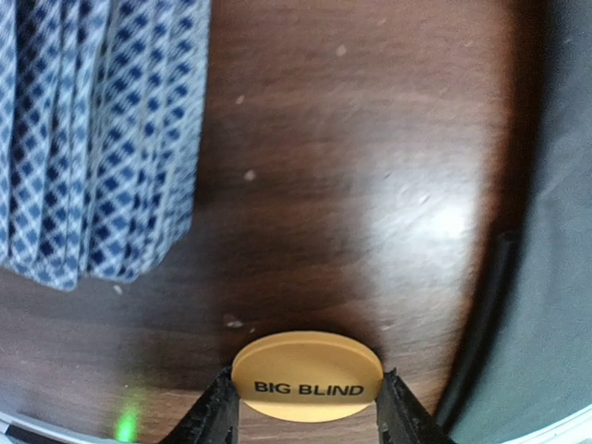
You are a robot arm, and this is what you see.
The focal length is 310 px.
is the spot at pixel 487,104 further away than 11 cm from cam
no
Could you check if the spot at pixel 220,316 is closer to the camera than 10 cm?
yes
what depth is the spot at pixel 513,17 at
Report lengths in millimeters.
53
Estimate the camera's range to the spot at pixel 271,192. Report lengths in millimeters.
69
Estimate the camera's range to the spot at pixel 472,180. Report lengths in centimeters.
7.1
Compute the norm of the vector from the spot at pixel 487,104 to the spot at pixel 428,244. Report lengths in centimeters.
3.9
